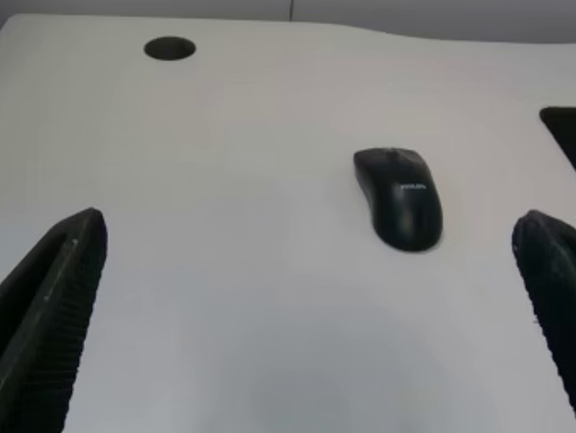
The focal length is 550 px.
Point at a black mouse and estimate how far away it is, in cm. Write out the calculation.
Position in the image: (396, 181)
Opposite edges: (370, 207), (433, 187)
Apparent span = sqrt((433 - 370)^2 + (207 - 187)^2) = 66 px
Physical span: about 4.9 cm
Distance from the camera = focal length * physical span / apparent span = 550 * 4.9 / 66 = 40.8 cm
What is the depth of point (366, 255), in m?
0.411
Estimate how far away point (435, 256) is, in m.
0.415
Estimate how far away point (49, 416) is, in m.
0.090
